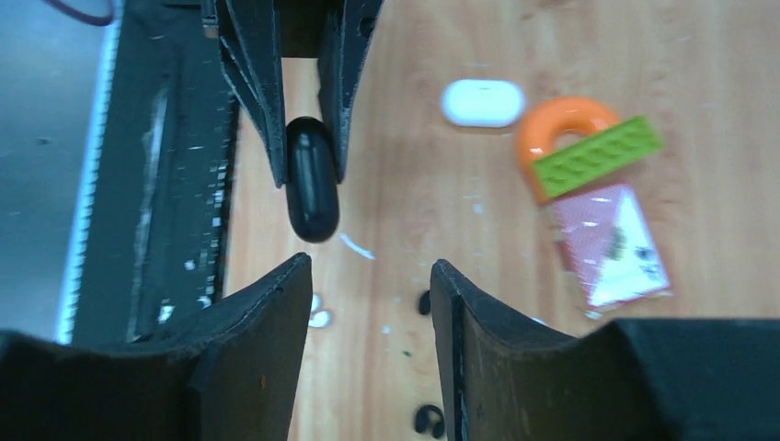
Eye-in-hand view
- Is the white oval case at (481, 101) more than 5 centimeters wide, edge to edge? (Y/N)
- N
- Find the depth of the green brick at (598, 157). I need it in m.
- Around 0.306 meters.
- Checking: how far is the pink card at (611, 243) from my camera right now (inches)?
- The depth is 11.9 inches.
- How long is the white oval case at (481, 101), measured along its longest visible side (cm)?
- 6.9 centimeters end to end.
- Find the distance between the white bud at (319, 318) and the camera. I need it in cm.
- 31.9 centimeters.
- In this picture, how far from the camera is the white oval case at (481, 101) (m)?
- Around 0.323 meters.
